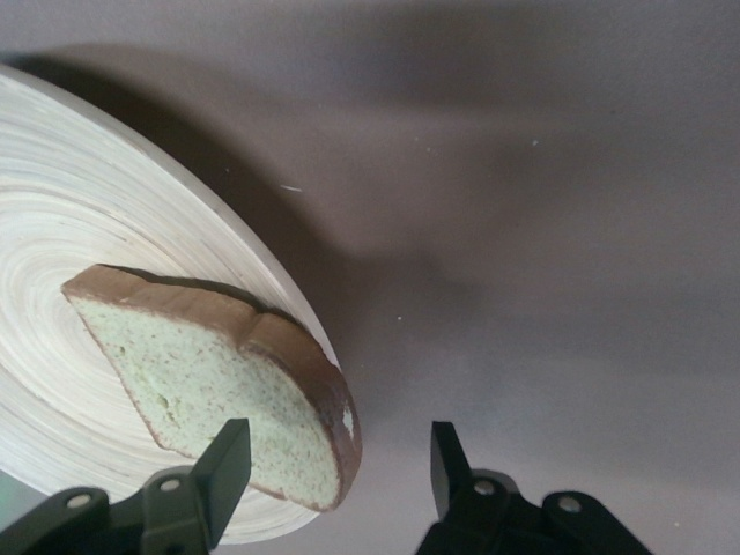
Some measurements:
fingertips to the plate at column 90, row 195 under 30 centimeters? (Y/N)
Y
What's the lateral misalignment of the bread relative to the jaws (cm)? Positive means right.
-6.2
gripper pushed 1 centimeter where it points... still short of the bread? (Y/N)
Y
Where is the bread vertically relative to where my hand is pointing, in the wrist camera image (cm)? Use signs: + is up.
+2.2
